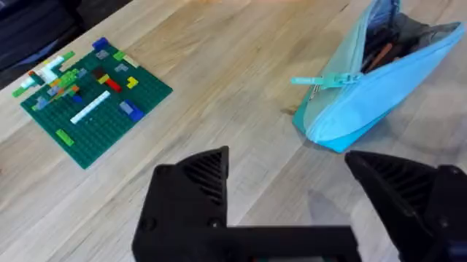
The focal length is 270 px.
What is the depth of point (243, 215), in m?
0.310
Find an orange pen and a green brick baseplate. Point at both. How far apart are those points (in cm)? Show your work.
Orange pen: pixel (379, 54), depth ≈ 35.9 cm
Green brick baseplate: pixel (91, 98), depth ≈ 39.0 cm
Gap in the image plane ≈ 40.9 cm
Depth gap = 39.0 - 35.9 = 3.1 cm
Straight-line distance = √(gap in the image plane² + depth gap²) = √(40.9² + 3.1²) = 41.0 cm
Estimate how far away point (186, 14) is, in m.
0.470
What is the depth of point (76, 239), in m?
0.309
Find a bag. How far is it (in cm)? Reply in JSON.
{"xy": [372, 91], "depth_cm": 28.6}
